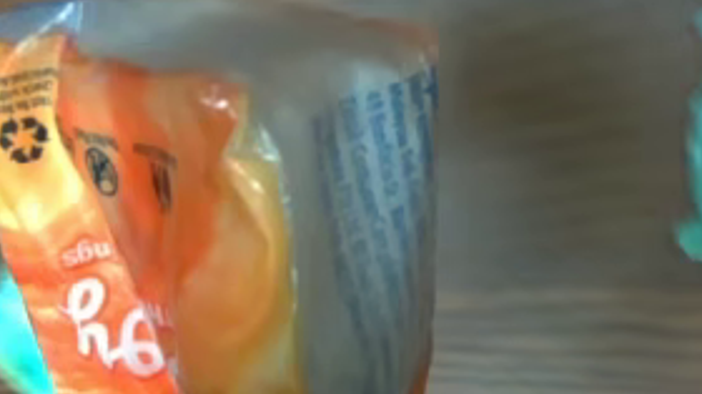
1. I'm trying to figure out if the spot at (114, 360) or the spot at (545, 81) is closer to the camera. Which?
That's the spot at (114, 360).
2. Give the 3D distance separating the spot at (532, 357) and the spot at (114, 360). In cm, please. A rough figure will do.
Straight line: 22 cm.
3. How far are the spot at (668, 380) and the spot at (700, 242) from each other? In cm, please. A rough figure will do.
Estimated: 6 cm.
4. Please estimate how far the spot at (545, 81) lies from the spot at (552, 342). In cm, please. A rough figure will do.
Around 9 cm.
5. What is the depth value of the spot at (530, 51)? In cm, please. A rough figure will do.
It's 27 cm away.
